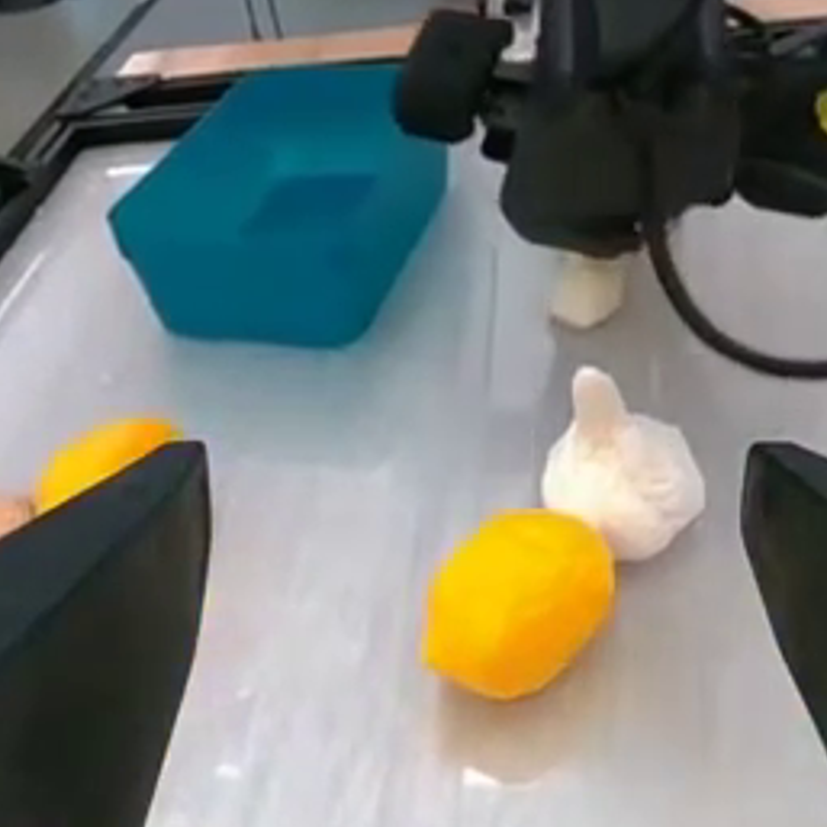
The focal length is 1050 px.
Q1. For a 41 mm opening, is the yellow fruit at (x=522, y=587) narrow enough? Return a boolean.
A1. false

